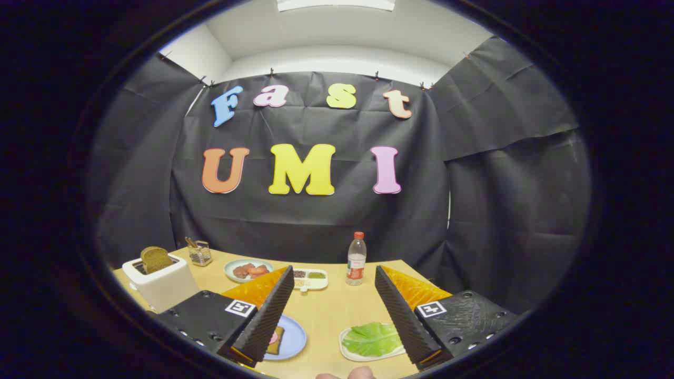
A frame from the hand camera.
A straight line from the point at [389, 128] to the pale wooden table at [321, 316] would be 1.118 metres long.
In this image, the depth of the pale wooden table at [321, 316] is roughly 0.317 metres.
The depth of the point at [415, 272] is 0.588 metres.
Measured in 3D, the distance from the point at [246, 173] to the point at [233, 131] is 0.341 metres.
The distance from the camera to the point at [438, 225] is 0.919 metres.
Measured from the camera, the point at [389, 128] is 0.979 metres away.
